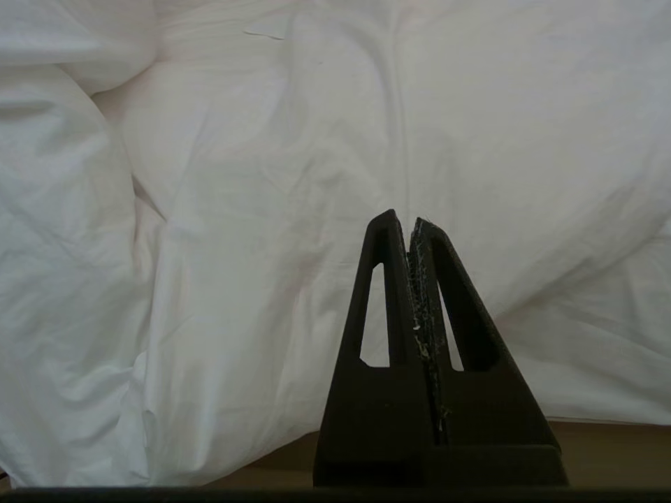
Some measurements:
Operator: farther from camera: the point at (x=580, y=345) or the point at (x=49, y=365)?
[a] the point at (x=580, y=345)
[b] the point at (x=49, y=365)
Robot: a
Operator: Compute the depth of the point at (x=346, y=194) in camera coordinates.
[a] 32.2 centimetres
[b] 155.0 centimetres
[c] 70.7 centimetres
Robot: a
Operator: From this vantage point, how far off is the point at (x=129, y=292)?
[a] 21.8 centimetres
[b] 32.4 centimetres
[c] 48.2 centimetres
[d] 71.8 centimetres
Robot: b
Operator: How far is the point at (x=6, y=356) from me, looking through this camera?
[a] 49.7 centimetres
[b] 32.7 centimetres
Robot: b
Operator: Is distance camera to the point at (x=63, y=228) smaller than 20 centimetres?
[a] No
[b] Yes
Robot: a
